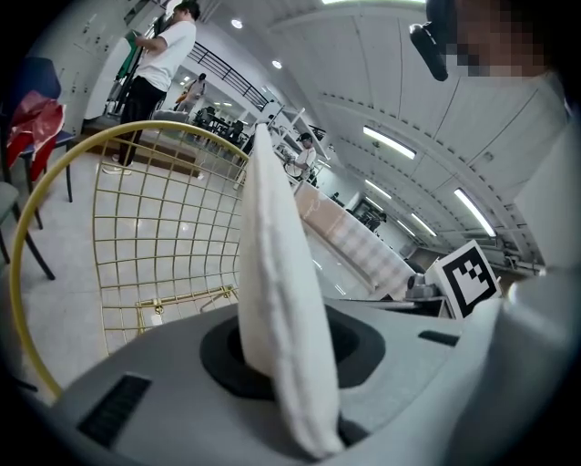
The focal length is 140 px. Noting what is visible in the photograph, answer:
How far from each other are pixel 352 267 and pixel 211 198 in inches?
67.39

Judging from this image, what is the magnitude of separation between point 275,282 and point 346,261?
27.13 inches

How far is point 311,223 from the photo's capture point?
755 millimetres

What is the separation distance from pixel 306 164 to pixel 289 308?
8.589 feet

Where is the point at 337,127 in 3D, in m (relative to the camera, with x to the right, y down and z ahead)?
(1.419, -3.160, 3.381)

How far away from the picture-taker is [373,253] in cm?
59.0

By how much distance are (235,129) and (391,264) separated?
537.7 centimetres

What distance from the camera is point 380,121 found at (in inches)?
73.09

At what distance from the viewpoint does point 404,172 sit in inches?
119.90

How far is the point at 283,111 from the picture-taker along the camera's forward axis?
2.285 meters

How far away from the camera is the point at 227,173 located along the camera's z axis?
2.596 m

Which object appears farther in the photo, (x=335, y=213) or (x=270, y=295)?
(x=335, y=213)

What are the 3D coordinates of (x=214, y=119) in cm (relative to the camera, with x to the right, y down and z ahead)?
(-185.6, -276.2, 250.4)

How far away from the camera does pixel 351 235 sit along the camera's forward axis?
64.3 cm

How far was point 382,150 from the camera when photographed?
9.696 feet

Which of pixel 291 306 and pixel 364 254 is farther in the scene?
pixel 364 254

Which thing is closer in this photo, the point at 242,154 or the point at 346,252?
the point at 242,154

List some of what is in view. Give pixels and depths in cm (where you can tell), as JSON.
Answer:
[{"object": "chair", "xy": [137, 237]}, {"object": "cushion", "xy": [277, 301], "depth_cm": 6.3}]
